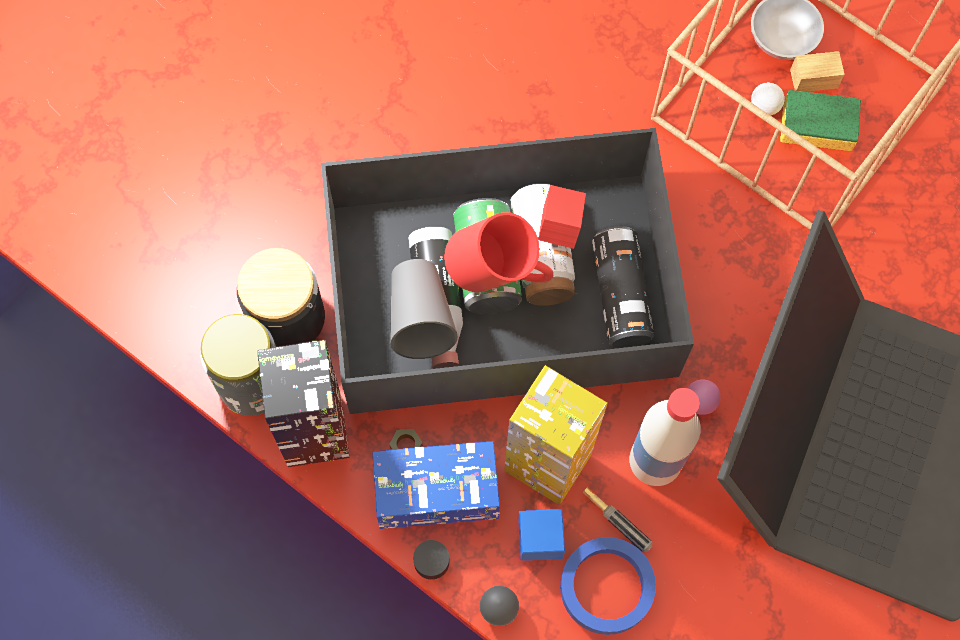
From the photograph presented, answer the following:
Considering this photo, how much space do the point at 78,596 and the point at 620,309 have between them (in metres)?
1.08

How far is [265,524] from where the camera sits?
7.632 ft

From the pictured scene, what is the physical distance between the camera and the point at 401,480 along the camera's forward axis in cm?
160.2

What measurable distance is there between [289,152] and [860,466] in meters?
0.77

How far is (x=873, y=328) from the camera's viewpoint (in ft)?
5.63

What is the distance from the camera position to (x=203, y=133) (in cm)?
180.8

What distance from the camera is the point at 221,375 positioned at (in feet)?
5.13

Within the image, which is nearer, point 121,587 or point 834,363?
point 834,363

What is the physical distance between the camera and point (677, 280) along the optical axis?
64.09 inches

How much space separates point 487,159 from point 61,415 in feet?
3.35

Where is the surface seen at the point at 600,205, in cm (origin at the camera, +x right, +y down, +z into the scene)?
(14.4, -13.7, 177.7)

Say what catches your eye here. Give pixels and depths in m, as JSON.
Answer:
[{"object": "block", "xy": [817, 71], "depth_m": 1.804}, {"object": "laptop", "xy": [854, 437], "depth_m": 1.674}]

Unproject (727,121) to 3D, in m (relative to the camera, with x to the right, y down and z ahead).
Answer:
(0.303, -0.243, 1.819)

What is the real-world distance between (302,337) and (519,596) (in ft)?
1.24

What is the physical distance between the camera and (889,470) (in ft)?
5.45

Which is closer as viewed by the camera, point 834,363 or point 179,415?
point 834,363

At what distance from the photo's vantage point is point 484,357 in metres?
1.71
